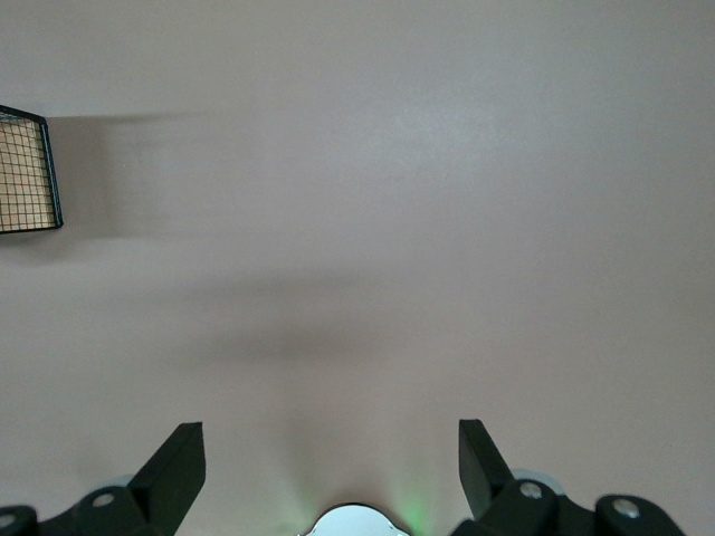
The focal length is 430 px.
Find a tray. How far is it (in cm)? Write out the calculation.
Position in the image: (28, 168)
Edges: (31, 114), (31, 230)
Span in pixels = 230 − 114 = 116 px
Physical span ≈ 16.1 cm
Distance from the camera = focal length × physical span ÷ span in pixels = 430 × 16.1 ÷ 116 = 59.7 cm
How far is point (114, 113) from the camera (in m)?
0.609
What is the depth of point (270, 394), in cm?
68.0
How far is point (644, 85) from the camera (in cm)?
58.7
